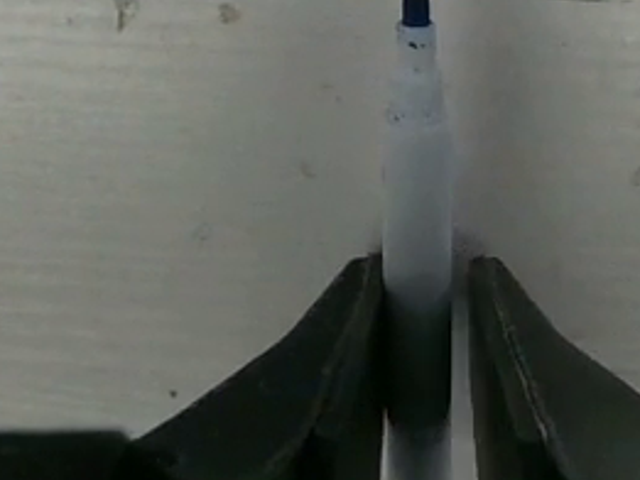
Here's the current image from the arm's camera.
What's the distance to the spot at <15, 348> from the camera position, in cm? About 17.2cm
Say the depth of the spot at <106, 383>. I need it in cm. About 17.3cm
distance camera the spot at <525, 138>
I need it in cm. About 13.9cm
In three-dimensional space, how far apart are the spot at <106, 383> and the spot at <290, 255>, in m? About 0.042m
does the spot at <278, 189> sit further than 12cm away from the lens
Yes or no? Yes
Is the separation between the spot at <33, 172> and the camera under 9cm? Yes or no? No
